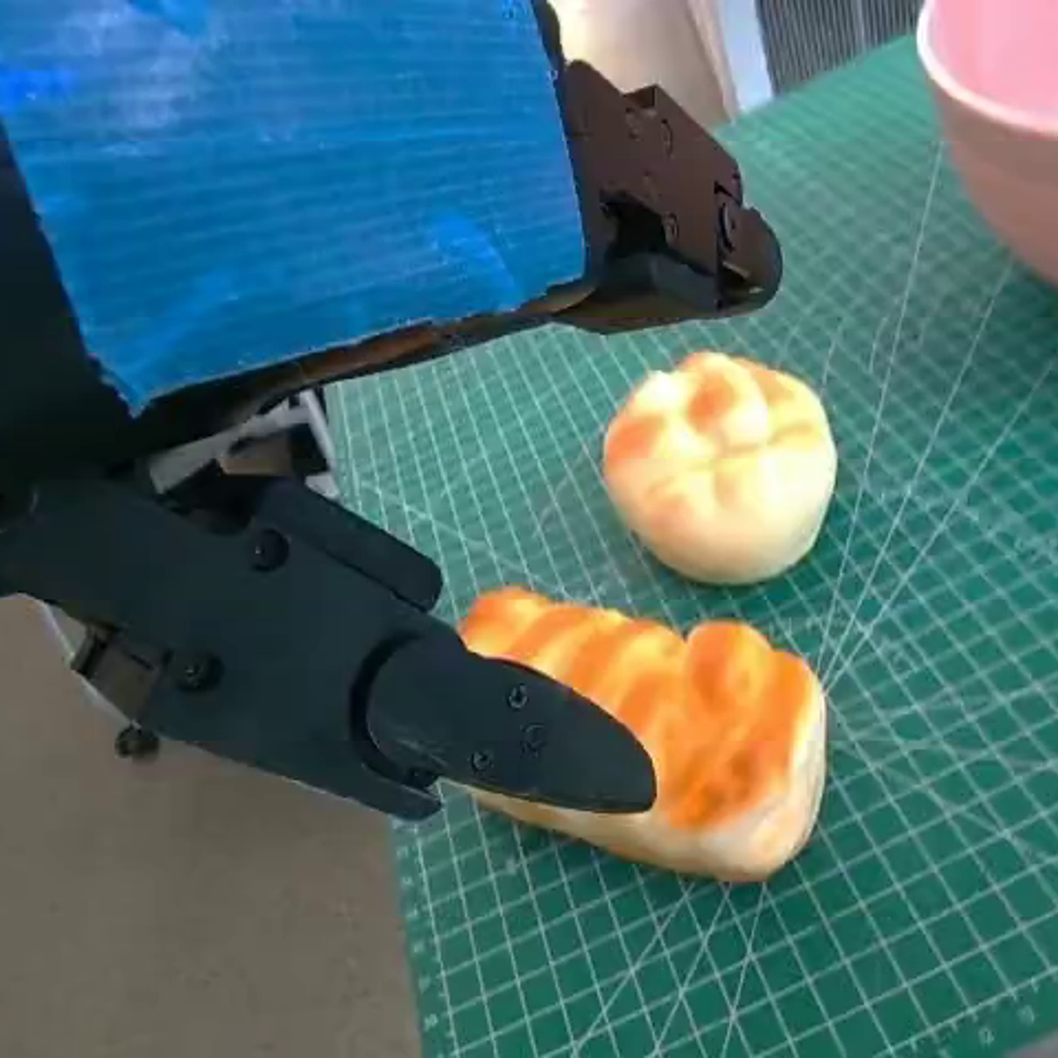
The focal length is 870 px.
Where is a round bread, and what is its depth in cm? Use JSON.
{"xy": [721, 466], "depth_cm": 25.5}
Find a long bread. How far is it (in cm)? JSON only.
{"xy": [664, 728], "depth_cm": 19.8}
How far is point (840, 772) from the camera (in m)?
0.223
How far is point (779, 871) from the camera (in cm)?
21.1
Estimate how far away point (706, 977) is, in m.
0.202
